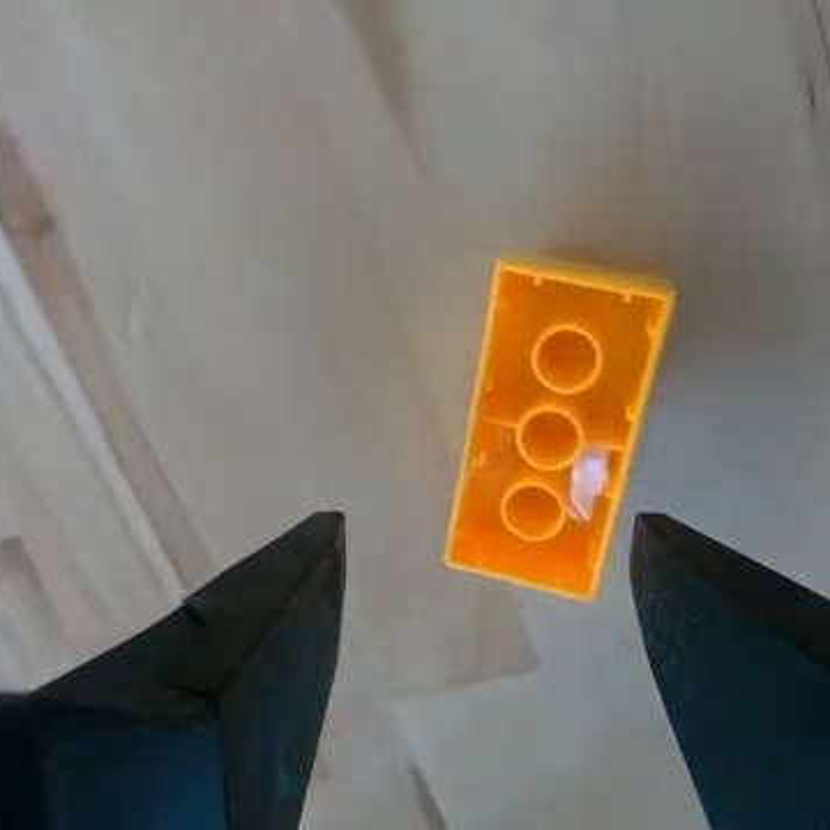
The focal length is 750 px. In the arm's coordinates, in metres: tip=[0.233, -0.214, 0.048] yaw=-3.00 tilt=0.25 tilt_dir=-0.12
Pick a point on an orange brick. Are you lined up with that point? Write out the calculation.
Orange brick: pixel (559, 432)
Where the gripper would land: (531, 470)
Offset right in the picture ~ 0.005 m
Offset up in the picture ~ 0.006 m
Picture right, in the arm's axes = (cos(yaw), sin(yaw)) = (cos(-3.00), sin(-3.00)) = (-0.990, -0.141)
Picture up, in the arm's axes = (-sin(yaw), cos(yaw)) = (0.141, -0.990)
Move = offset right * picture right + offset up * picture up = 0.005 * (-0.990, -0.141) + 0.006 * (0.141, -0.990) = (-0.004, -0.007) m
Goal = tip + move = (0.233, -0.214) + (-0.004, -0.007) = (0.229, -0.221) m
Distance to move = sqrt((-0.004)**2 + (-0.007)**2) = 0.008 m
Lined up (within 0.02 m)? 0.008 < 0.02, so yes
